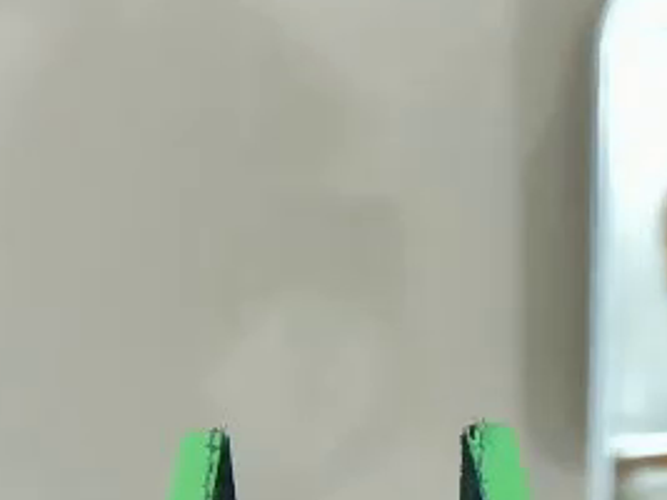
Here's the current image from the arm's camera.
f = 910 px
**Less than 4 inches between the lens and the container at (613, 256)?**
No

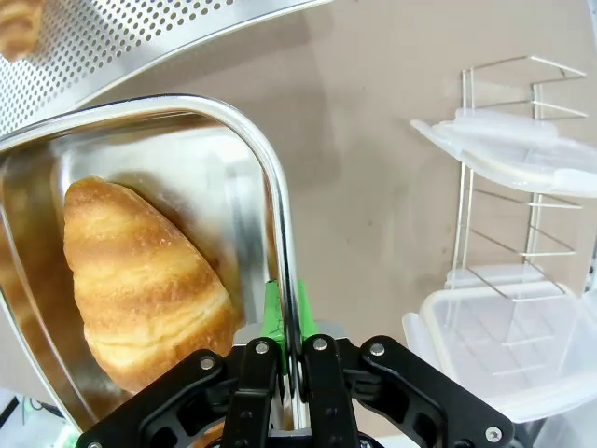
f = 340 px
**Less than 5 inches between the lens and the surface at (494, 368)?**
No

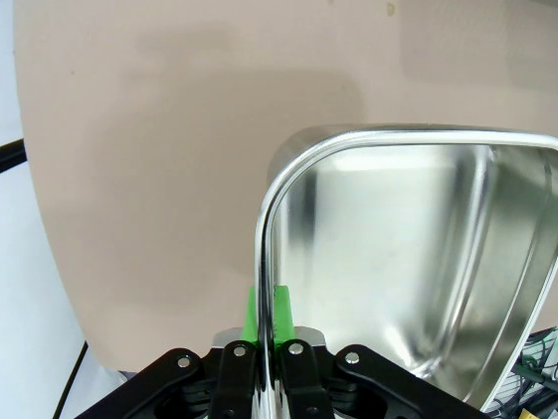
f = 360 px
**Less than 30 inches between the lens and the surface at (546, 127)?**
Yes

